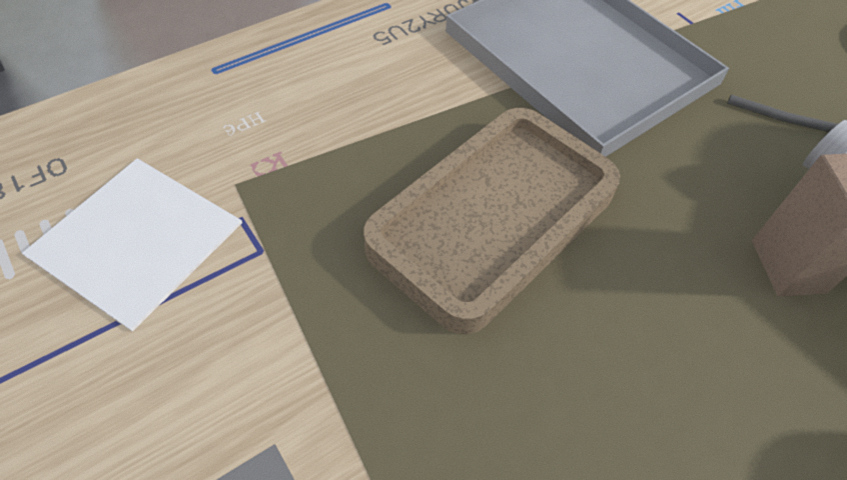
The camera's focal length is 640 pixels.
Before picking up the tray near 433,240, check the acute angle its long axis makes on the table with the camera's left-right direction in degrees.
46°

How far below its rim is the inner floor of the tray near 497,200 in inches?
0.3 inches

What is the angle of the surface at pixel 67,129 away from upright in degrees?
90°

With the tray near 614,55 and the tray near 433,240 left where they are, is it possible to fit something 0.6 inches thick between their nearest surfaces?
no

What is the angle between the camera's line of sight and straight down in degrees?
34°

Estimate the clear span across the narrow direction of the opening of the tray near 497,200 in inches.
2.4 inches

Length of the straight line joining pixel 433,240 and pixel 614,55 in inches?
7.9 inches

